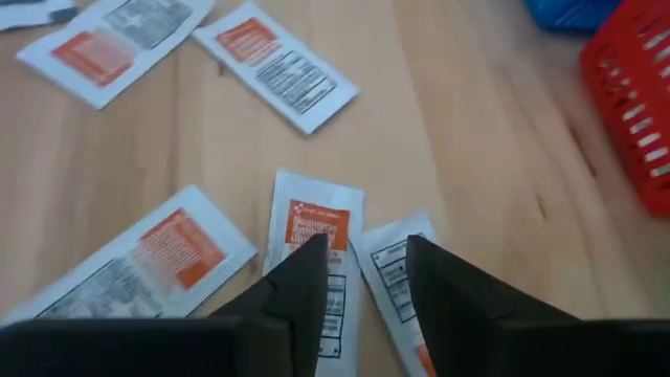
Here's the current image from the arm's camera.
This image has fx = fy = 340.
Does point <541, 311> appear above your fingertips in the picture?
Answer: no
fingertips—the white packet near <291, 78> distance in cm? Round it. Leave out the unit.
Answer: 7
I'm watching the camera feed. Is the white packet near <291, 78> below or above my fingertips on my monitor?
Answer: above
